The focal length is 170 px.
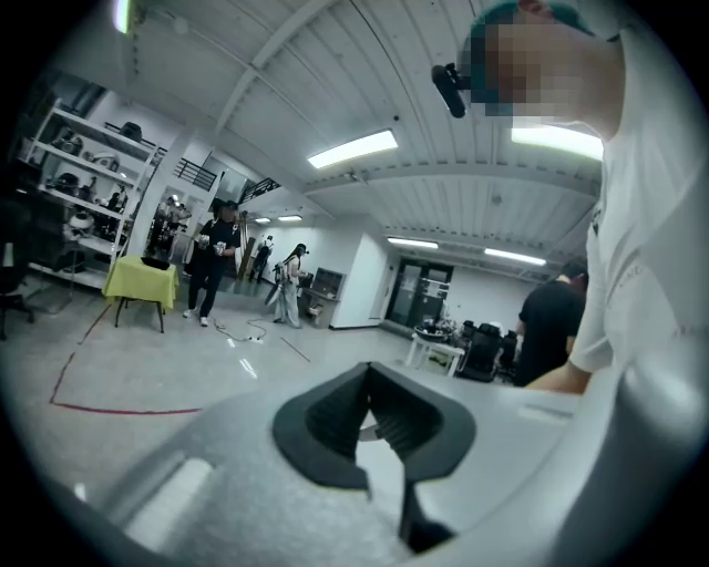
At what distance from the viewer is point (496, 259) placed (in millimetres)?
3622

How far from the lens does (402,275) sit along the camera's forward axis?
5.307 meters

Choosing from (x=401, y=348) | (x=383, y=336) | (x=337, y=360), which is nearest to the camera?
(x=337, y=360)

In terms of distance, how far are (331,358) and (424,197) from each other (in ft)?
10.468

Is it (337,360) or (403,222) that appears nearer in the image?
(337,360)

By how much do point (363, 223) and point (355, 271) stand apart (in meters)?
1.269

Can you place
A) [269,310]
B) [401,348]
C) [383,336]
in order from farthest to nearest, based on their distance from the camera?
1. [383,336]
2. [401,348]
3. [269,310]

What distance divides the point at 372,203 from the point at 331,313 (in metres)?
2.703

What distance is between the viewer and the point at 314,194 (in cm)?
372.8

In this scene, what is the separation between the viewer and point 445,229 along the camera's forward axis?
3.610 m

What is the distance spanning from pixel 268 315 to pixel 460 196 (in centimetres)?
431.5

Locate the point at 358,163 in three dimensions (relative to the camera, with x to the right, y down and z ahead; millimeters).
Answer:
(-13, -1946, 2387)

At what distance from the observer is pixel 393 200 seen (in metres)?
3.199

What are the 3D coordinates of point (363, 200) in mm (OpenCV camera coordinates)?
(106, -1832, 3526)

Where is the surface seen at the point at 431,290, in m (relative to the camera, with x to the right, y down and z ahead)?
(2.167, 0.248, 4.774)

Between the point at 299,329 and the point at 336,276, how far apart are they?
1.541 metres

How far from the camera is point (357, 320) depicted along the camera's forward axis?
14.517 ft

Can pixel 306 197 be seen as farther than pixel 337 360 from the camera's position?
Yes

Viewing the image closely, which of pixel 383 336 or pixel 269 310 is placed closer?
pixel 269 310

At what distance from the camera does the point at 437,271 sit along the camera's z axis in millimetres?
4803

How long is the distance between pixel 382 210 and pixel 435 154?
6.699 ft

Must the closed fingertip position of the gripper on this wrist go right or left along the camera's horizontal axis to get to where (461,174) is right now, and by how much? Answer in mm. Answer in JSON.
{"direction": "right", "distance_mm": 1275}

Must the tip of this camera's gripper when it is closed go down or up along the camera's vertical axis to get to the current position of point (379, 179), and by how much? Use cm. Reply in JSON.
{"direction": "up", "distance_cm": 167.2}

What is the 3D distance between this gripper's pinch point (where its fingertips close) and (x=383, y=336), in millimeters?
4816

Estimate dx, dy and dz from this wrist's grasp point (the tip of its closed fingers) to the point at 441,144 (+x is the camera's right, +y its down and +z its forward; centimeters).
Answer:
(99.4, -174.0, 146.1)

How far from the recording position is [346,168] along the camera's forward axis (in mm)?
2602

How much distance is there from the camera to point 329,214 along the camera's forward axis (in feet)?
14.473
